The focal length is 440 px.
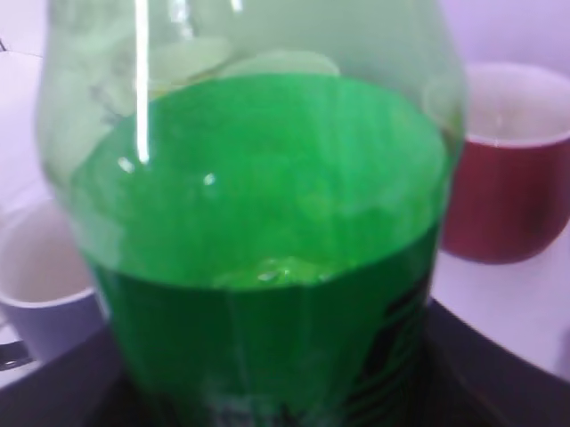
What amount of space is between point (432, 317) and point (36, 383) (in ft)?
0.23

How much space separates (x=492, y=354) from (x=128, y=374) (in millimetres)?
59

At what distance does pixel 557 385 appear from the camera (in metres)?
0.06

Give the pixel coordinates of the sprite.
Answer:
(258, 258)

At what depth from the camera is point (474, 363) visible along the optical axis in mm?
70

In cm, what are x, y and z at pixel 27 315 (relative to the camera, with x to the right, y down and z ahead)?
(-10.5, 4.8, 17.8)

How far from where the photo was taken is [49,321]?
17.9cm

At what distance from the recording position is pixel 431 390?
2.59 inches

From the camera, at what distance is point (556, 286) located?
0.23 m

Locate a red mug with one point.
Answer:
[512, 161]

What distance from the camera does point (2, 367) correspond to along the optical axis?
0.720 feet

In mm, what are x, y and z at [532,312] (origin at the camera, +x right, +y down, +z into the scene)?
(124, 59, 224)

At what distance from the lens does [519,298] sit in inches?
9.08

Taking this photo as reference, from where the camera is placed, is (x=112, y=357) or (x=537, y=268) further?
(x=537, y=268)

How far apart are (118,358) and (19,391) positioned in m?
0.01

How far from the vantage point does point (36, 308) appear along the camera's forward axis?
0.17m
